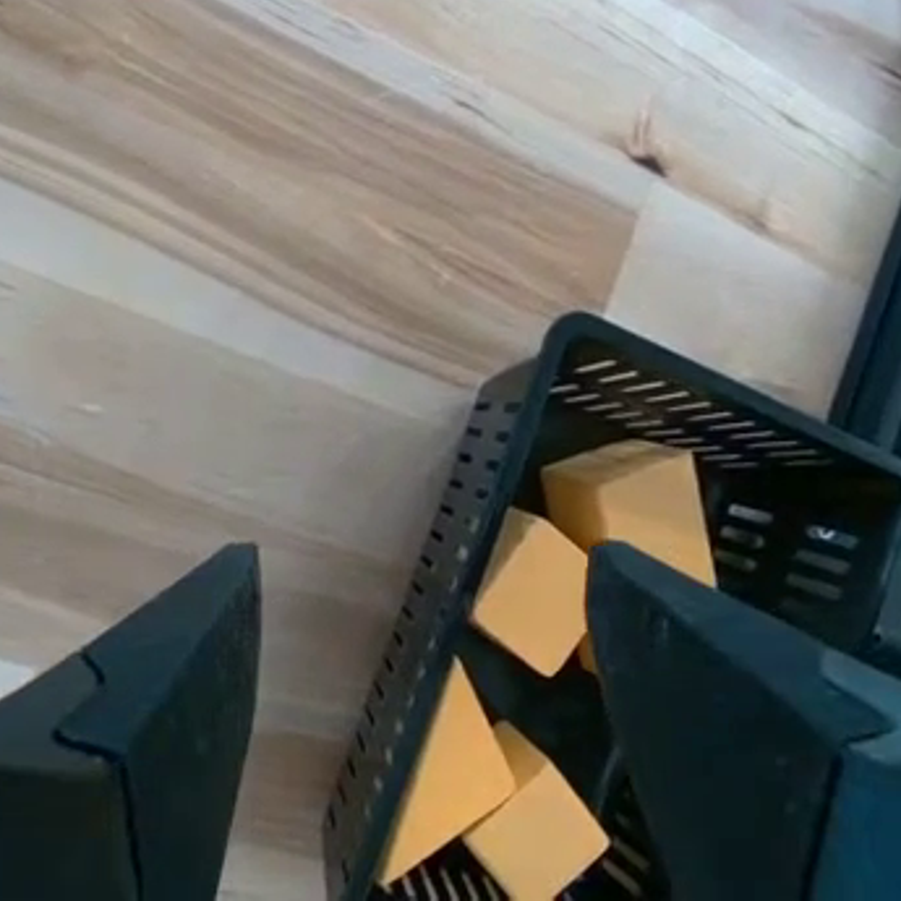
Question: If a grasp were aimed at the exact centre of this view, on which side of the gripper would the black bin at (810,494) be, left or right?
Answer: Right.

Question: After a left-right mirror of this image, would the part of the black bin at (810,494) sit in the right or left half?
Answer: Left.

